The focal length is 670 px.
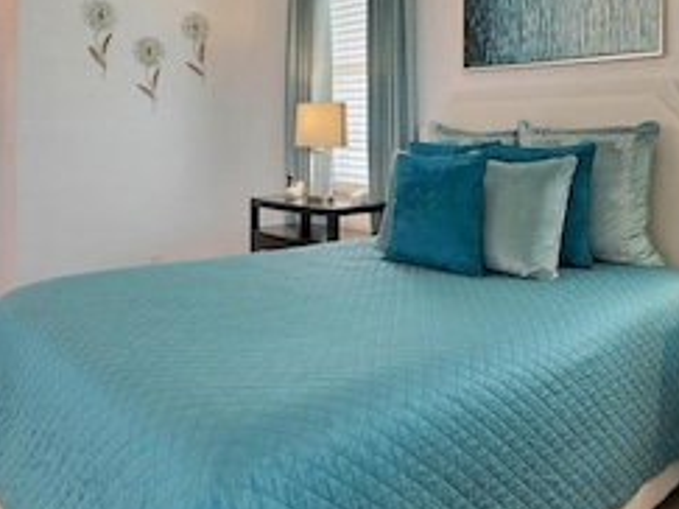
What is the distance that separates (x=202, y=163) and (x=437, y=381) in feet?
11.9

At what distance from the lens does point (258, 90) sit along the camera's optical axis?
4.79m

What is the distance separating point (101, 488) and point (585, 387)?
1.06 meters

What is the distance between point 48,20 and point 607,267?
3373 mm

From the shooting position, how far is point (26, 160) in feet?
13.1

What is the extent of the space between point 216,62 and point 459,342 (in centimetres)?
363

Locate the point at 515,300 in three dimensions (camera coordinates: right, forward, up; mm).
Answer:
(497, 1877, -111)

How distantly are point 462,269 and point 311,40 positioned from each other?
7.83ft

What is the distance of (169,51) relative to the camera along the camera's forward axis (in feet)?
14.4

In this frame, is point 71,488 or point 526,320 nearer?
point 71,488

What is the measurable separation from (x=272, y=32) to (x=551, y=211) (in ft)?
9.93

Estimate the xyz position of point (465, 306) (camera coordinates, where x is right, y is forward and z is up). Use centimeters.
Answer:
(35, 184, -12)

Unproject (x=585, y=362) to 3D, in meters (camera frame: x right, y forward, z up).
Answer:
(0.60, 1.65, -0.24)

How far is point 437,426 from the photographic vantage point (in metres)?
1.31

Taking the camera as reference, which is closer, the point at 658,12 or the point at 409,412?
the point at 409,412

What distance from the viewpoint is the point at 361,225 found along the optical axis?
4045 millimetres

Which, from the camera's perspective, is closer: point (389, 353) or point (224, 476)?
point (224, 476)

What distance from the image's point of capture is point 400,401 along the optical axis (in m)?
1.30

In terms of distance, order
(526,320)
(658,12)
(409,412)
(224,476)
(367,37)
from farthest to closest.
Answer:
(367,37), (658,12), (526,320), (409,412), (224,476)

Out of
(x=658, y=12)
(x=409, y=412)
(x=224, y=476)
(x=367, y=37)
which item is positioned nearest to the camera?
(x=224, y=476)

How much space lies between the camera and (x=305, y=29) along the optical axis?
410 cm

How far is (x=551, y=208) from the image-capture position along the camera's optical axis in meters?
2.18

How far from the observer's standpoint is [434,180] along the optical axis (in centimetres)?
237
